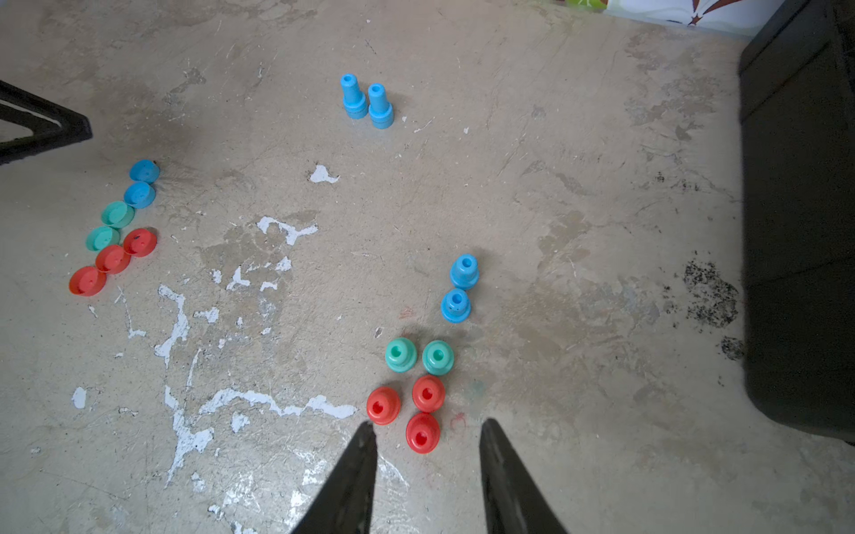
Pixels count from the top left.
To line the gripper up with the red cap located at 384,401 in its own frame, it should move 3 centimeters to the left and 9 centimeters down.
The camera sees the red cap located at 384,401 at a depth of 21 centimeters.
